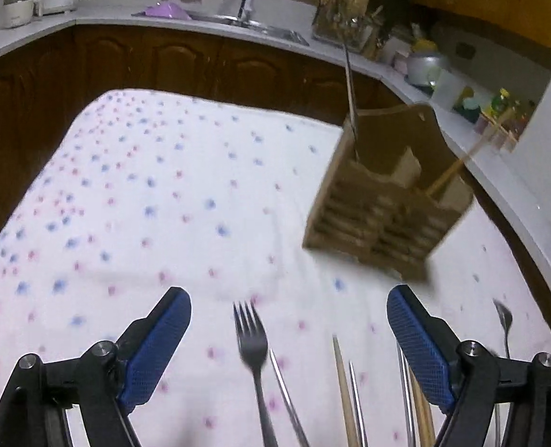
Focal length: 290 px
farther from lens, the dark fork at (260,393) or the floral tablecloth at (157,207) = floral tablecloth
the spoon at (506,324) or the wooden utensil holder at (388,202) farther away = spoon
the spot at pixel (430,146) z distance from camera (millimetres) = 280
the spot at pixel (316,43) depth estimate (millimetres) = 1258
camera range to the spot at pixel (249,331) (millimetres) = 234
depth to the spot at pixel (338,136) (millimetres) = 539
